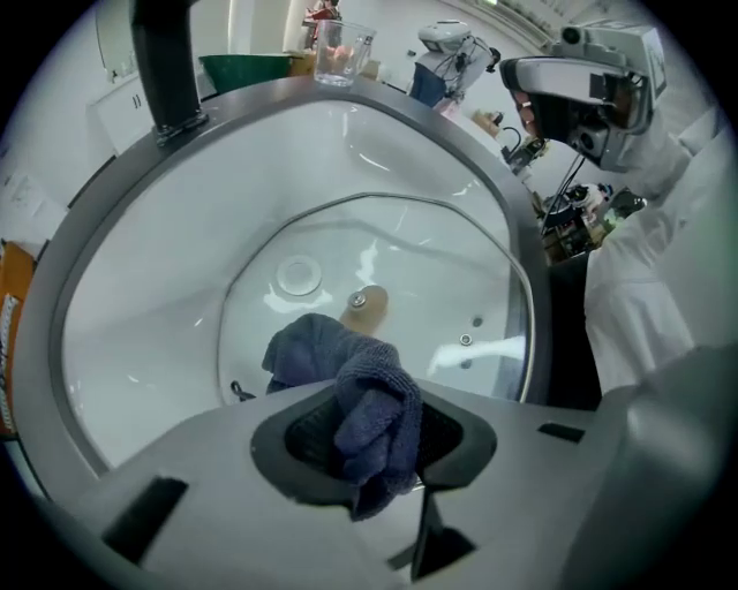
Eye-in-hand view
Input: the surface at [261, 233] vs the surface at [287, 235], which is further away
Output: surface at [287, 235]
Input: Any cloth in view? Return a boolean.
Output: true
